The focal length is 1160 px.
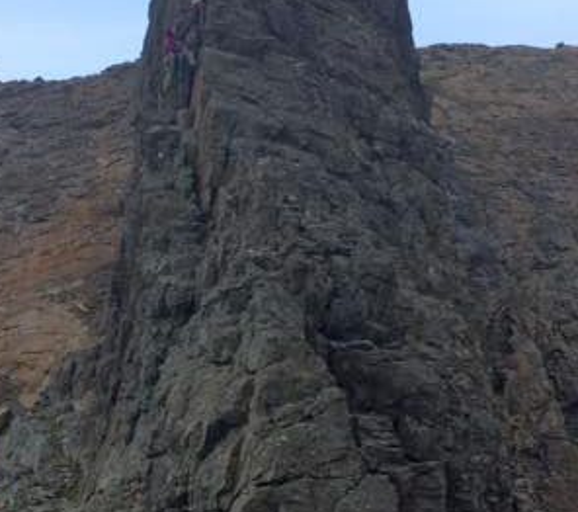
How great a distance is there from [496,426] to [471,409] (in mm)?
1204

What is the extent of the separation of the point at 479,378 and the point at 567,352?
35.7ft

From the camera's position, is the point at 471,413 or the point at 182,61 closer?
the point at 471,413

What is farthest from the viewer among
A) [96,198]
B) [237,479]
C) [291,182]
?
[96,198]

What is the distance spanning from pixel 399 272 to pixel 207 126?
5.84m

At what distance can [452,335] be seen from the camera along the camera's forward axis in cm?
2311

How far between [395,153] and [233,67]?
17.1ft

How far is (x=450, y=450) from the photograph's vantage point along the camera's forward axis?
20.0 m

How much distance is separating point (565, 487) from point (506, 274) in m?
8.79

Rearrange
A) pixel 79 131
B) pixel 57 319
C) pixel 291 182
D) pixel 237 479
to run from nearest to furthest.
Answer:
pixel 237 479, pixel 291 182, pixel 57 319, pixel 79 131

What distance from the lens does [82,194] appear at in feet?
151

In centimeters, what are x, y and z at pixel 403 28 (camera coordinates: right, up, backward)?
(364, 726, -3697)

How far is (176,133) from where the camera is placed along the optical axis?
2813 centimetres

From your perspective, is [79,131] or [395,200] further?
[79,131]

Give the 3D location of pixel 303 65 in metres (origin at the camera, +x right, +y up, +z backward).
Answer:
(0.37, 4.75, -28.90)

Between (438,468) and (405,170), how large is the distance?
11.8m

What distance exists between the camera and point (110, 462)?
74.1 ft

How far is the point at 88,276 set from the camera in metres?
37.8

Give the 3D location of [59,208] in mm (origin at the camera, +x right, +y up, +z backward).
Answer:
(-8966, 1879, -45338)

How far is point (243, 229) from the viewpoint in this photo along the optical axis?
22.6 meters

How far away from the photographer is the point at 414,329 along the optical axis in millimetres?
21864

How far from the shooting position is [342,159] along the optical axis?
26.4 meters

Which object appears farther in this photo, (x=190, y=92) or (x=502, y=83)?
(x=502, y=83)
